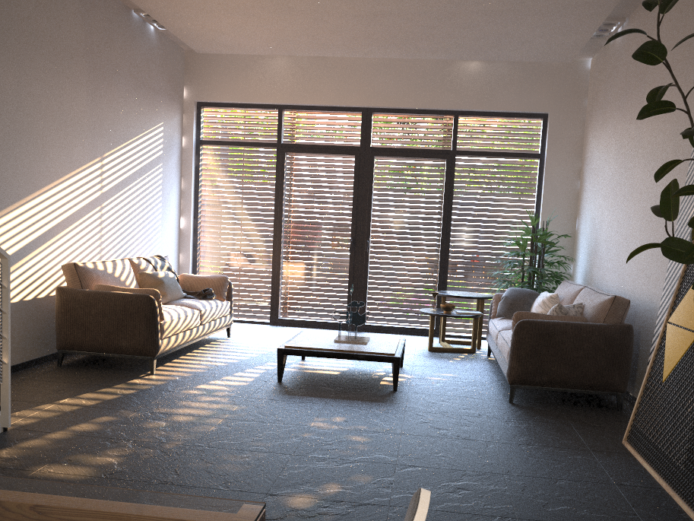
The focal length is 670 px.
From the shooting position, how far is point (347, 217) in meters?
8.99

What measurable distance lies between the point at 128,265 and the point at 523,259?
429 cm

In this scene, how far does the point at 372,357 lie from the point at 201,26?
13.9 ft

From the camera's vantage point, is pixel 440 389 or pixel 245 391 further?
pixel 440 389

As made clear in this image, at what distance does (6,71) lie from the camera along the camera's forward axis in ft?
17.6

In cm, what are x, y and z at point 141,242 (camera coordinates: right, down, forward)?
(-240, -21, 790)

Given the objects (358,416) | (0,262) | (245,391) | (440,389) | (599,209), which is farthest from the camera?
(599,209)

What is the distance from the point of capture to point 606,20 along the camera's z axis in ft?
22.4

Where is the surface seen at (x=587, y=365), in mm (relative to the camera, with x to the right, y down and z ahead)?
(1885, 822, 5214)

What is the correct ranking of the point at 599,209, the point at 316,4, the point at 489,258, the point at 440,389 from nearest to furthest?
the point at 440,389 < the point at 316,4 < the point at 599,209 < the point at 489,258

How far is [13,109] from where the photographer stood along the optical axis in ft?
17.9

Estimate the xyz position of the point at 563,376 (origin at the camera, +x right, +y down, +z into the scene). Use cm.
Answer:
(171, 91, 524)

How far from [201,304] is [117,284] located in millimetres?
1009

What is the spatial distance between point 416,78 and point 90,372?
17.5 feet

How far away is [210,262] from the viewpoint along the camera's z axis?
30.4ft

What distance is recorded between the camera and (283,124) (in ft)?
29.7

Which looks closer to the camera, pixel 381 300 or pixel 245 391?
pixel 245 391

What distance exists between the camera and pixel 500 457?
3964mm

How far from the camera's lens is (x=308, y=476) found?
349 centimetres

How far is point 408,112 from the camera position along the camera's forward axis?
28.8 feet

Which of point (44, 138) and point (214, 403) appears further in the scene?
point (44, 138)

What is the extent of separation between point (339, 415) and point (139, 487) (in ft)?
5.81

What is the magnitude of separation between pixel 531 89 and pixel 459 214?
1.76 metres
